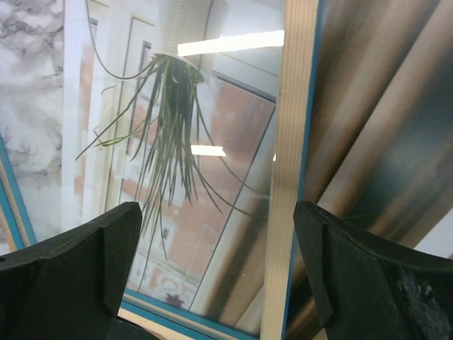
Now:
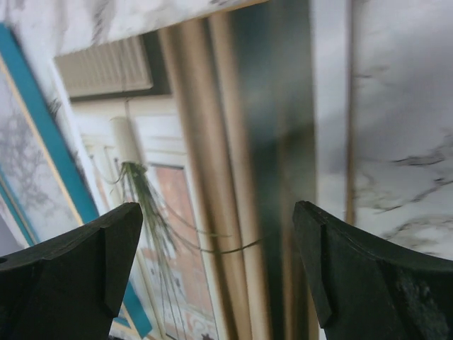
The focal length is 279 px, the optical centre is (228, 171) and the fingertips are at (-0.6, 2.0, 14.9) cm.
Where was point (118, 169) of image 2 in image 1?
[144, 61]
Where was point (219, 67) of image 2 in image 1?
out of view
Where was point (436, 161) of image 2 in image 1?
out of view
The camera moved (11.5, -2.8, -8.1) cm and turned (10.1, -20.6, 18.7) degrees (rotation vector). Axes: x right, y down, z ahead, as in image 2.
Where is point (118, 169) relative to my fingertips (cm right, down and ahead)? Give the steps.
In image 1: (144, 61)
Lens distortion: small
Without the rotation = (144, 61) rotated by (-10.1, 20.6, -18.7) degrees = (227, 132)
Parallax in x = 227 - 118 = 109 px
Pixels from centre = 227 - 228 = -1 px
Depth = (focal length * move right - pixels from centre * move ahead) / parallax = (279 * 11.5 - (-1) * (-8.1)) / 109 = (3208.5 - 8.1) / 109 = 3200.4 / 109 = 29.4 cm
Right of the camera = (x - centre x) * depth / focal length = (118 - 228) * 29.4 / 279 = -11.6 cm
Down from the camera = (y - centre y) * depth / focal length = (169 - 171) * 29.4 / 279 = -0.2 cm
Offset = (right, down, depth) - fingertips = (-11.6, -0.2, 29.4) - (-0.6, 2.0, 14.9) = (-11.0, -2.2, 14.5) cm
If I closed now, would that point be between the fingertips? no
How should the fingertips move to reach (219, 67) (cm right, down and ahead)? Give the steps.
In image 1: out of view, so can't triangulate
Depth ≈ 18.4 cm
Right of the camera = (x - centre x) * depth / focal length = (219 - 228) * 18.4 / 279 = -0.6 cm
Down from the camera = (y - centre y) * depth / focal length = (67 - 171) * 18.4 / 279 = -6.9 cm
Offset = (right, down, depth) - fingertips = (-0.6, -6.9, 18.4) - (-0.6, 2.0, 14.9) = (0.0, -8.9, 3.5) cm
If I closed now, would that point be between the fingertips? no
